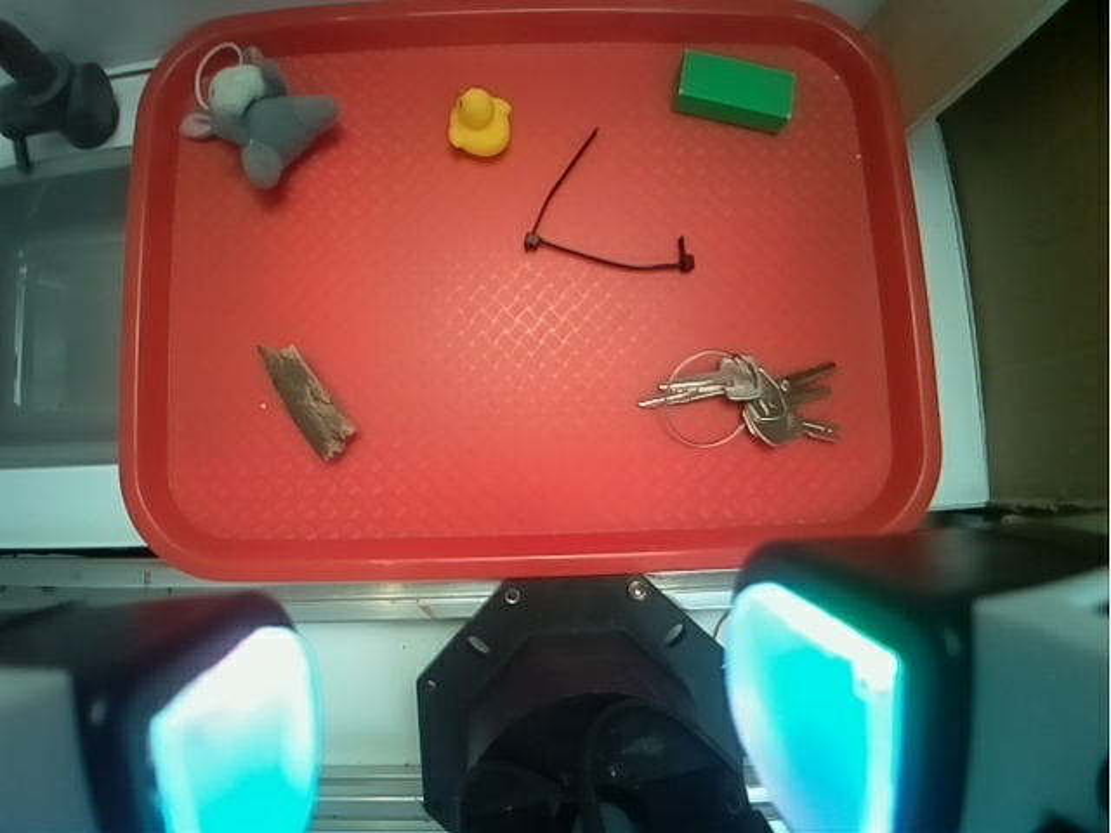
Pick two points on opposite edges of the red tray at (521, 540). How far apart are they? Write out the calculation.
Real size ≈ 40.9 cm
Opposite edges: (125, 293), (922, 283)
Apparent size = √((922 − 125)² + (293 − 283)²) = 797 px
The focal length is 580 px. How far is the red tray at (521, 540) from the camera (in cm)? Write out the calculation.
Depth = focal length × real size / apparent size = 580 × 40.9 / 797 = 29.8 cm
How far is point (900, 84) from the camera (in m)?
0.283
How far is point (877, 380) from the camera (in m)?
0.291
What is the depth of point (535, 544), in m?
0.280
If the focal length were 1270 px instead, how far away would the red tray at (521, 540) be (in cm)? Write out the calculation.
Depth = focal length × real size / apparent size = 1270 × 40.9 / 797 = 65.2 cm
